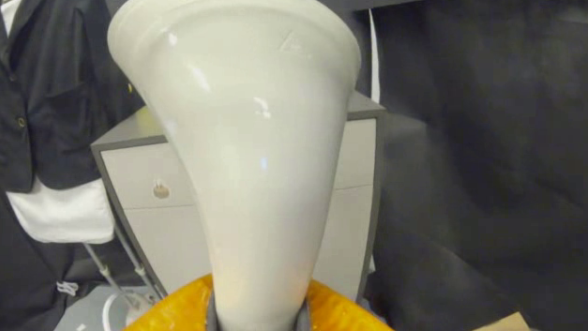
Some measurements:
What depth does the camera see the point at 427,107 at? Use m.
Looks like 0.839 metres.
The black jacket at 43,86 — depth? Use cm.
Roughly 46.0 centimetres.
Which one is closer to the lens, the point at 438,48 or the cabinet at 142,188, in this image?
Closer: the cabinet at 142,188
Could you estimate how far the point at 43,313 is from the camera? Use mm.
Somewhere near 964 millimetres.
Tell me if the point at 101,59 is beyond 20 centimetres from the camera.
Yes
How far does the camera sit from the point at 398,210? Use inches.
Estimated at 44.0 inches.
